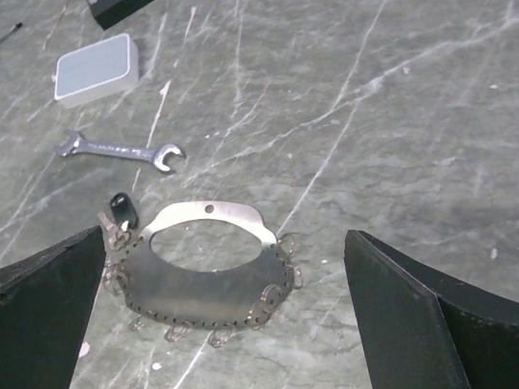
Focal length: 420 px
**Distance of the silver wrench at (79, 145) from the lens?**
about 48.6 centimetres

**left shift needed to align gripper with the silver wrench at (79, 145)? (Y/N)**
Y

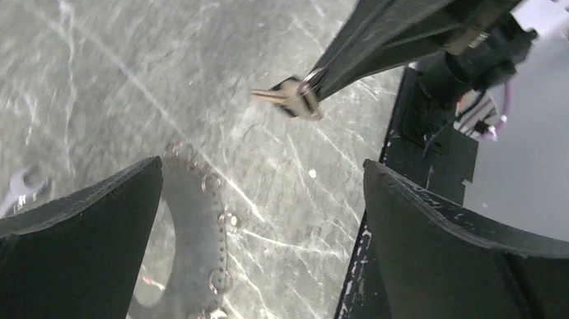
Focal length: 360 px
**Distance of the small wrench at (23, 191) from the lens?**
about 33.7 centimetres

**left shift needed to align gripper with the small wrench at (23, 191)? (Y/N)**
Y

